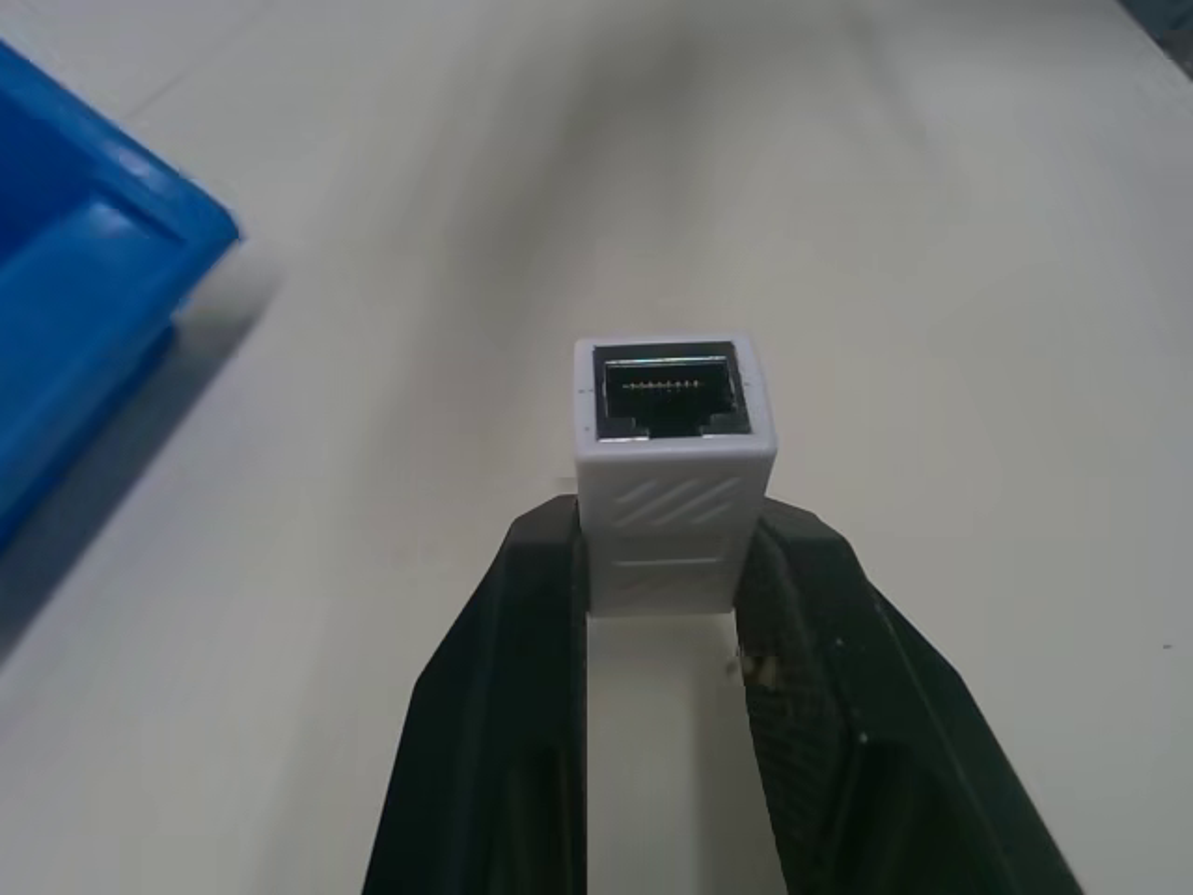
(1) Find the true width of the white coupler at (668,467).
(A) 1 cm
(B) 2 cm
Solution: B
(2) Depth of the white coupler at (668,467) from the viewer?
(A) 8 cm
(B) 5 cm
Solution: A
